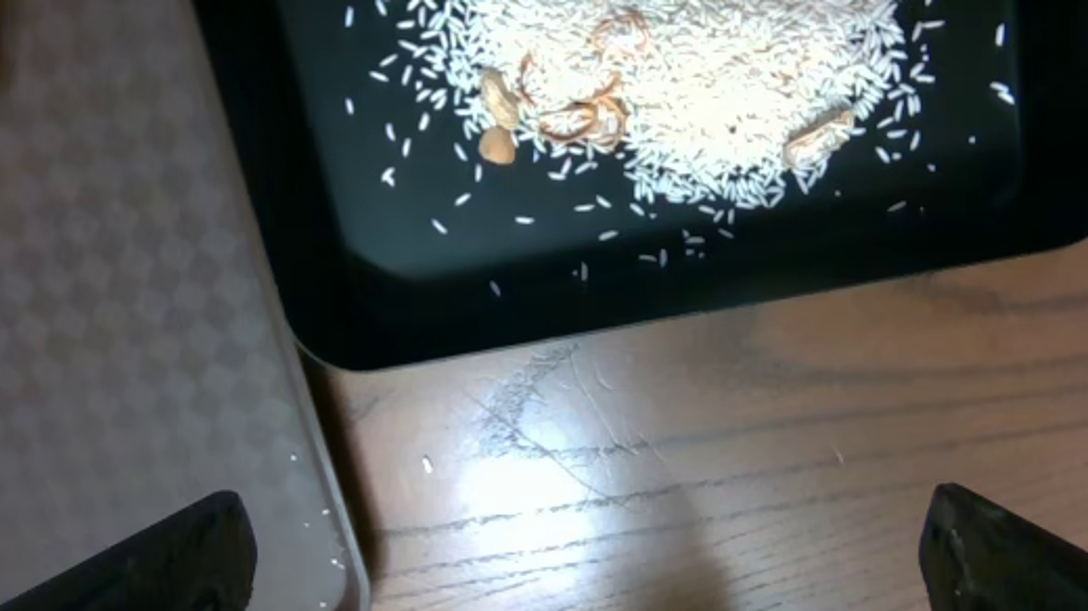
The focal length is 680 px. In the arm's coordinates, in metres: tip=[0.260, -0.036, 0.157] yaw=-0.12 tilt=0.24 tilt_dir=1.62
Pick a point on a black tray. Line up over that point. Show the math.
Black tray: at (392, 304)
Where the gripper would land: (591, 322)
Gap right in the image ≈ -0.079 m
Gap up in the image ≈ 0.000 m
Image right, in the arm's axes = (cos(yaw), sin(yaw)) = (cos(-0.12), sin(-0.12)) = (0.993, -0.120)
Image up, in the arm's axes = (-sin(yaw), cos(yaw)) = (0.120, 0.993)
Move = gap right × image right + gap up × image up = -0.079 × (0.993, -0.120) + 0.000 × (0.120, 0.993) = (-0.078, 0.009) m
Target = tip + move = (0.260, -0.036) + (-0.078, 0.009) = (0.182, -0.027) m
Length of the move = √((-0.078)² + 0.009²) = 0.079 m
Lined up already (within 0.02 m)? 0.079 ≥ 0.02, so no
